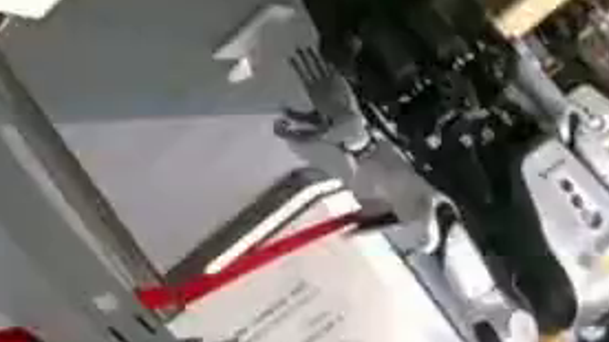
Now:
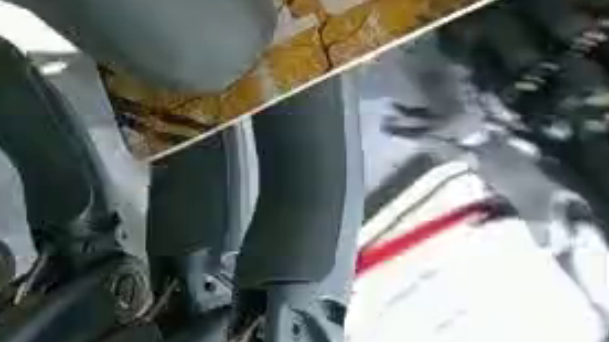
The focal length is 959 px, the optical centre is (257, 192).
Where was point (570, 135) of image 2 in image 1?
[443, 145]
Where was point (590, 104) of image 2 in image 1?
[463, 117]
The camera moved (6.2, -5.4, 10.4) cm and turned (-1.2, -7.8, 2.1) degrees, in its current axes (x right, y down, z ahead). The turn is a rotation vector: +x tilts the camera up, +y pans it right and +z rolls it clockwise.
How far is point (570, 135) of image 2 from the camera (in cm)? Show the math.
Same point in image 1: (443, 145)
Lens distortion: small
With the camera's turn undone = (443, 145) rotated by (1.2, 7.8, -2.1) degrees = (581, 113)
Disparity in y = 113 − 135 = -22 px
Pixels from centre = 113 − 192 = -79 px
Depth = (focal length × move down − pixels from centre × move ahead) ÷ disparity = (959 × (-5.4) − (-79) × 10.4) ÷ (-22) = (-5178.6 − (-821.6)) ÷ (-22) = -4357 ÷ (-22) = 198.0 cm
